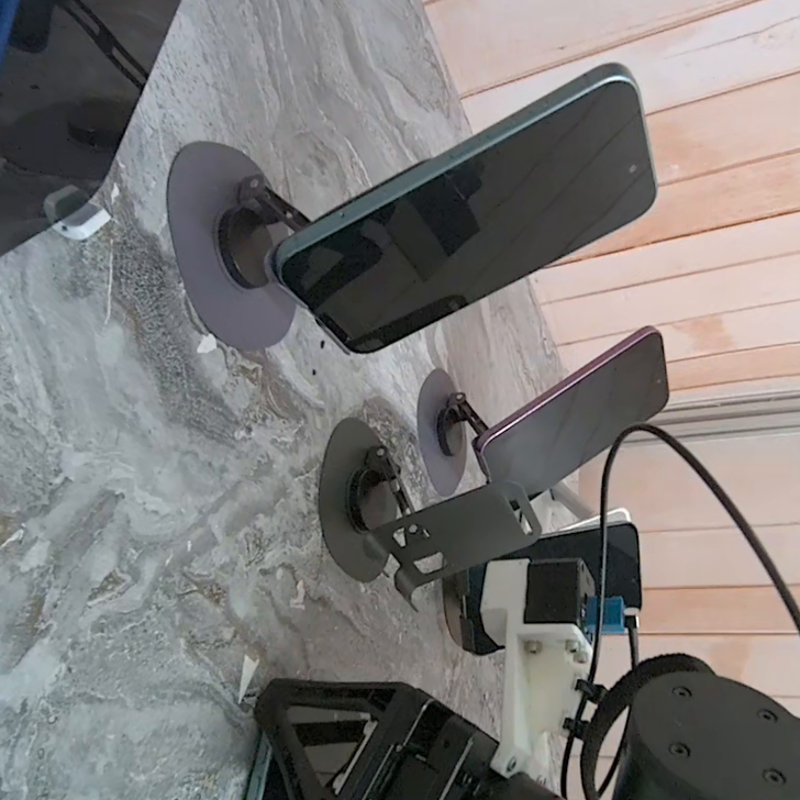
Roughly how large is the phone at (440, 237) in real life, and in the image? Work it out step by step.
True size ≈ 14.5 cm
Endpoints: (309, 308), (644, 128)
Size in pixels = sqrt((644 - 309)^2 + (308 - 128)^2) = 380 px
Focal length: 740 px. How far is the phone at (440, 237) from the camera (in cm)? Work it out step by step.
Depth = focal length * true size / size in pixels = 740 * 14.5 / 380 = 28.2 cm
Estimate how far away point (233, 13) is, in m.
0.341
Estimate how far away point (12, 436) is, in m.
0.225
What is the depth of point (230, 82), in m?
0.335
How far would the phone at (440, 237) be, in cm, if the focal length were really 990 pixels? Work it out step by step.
Depth = focal length * true size / size in pixels = 990 * 14.5 / 380 = 37.8 cm
